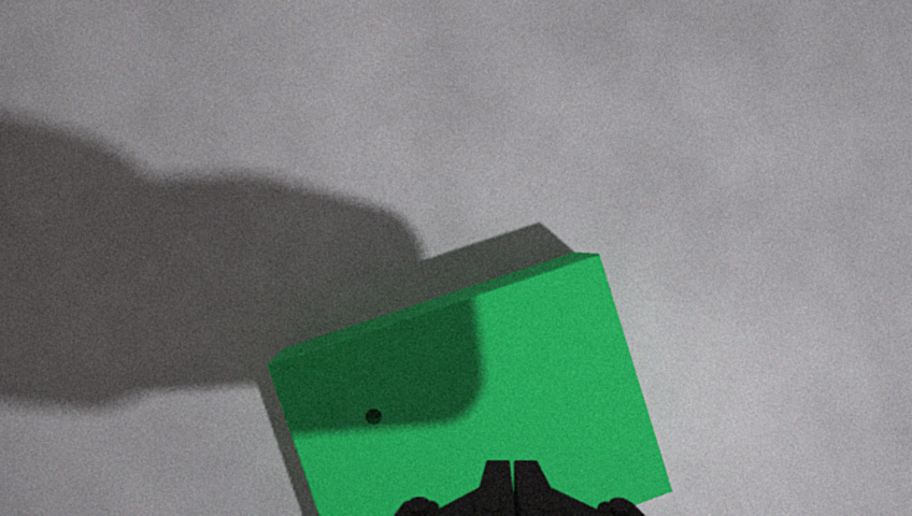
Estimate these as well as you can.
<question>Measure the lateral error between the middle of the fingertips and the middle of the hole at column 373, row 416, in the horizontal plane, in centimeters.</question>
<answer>3.5</answer>
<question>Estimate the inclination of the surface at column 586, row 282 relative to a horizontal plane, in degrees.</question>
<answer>0</answer>
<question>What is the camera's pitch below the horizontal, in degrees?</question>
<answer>84</answer>
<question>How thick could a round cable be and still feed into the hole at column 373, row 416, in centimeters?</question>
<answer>0.5</answer>
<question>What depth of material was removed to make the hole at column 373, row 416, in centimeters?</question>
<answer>0.7</answer>
